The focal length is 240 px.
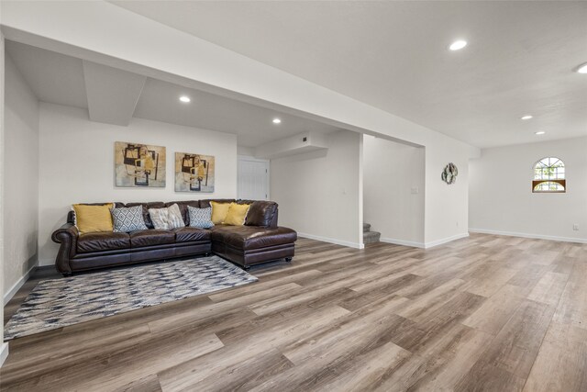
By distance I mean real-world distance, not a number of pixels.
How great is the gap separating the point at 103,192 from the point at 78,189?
12.5 inches

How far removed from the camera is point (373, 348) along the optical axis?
1683mm

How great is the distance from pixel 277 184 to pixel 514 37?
18.2 feet

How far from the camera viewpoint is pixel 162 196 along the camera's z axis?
15.3ft

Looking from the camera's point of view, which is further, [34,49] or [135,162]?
[135,162]

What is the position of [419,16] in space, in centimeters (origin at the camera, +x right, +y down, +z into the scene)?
(98, -138, 184)

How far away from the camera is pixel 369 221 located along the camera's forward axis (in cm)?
596

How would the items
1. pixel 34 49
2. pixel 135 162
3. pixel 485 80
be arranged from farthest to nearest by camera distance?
pixel 135 162
pixel 485 80
pixel 34 49

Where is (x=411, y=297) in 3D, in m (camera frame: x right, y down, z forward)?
(1.24, 1.07, 2.50)

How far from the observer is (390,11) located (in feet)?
5.88

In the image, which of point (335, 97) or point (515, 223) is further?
point (515, 223)

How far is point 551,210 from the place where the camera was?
593 cm

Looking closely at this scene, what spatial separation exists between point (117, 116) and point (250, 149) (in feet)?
11.5

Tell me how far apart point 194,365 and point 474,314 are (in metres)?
2.38

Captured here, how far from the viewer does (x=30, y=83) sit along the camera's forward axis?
9.84 ft

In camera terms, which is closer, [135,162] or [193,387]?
[193,387]

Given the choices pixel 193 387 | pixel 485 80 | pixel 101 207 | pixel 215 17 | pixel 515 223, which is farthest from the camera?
pixel 515 223

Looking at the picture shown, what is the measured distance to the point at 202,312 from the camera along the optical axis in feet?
7.18

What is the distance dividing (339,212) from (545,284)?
3.19m

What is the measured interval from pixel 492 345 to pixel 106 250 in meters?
4.29

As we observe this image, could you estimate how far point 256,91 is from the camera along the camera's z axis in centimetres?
245

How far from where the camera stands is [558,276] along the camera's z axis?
3.21 metres

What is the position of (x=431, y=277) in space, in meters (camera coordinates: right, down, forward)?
(1.82, 1.07, 3.13)
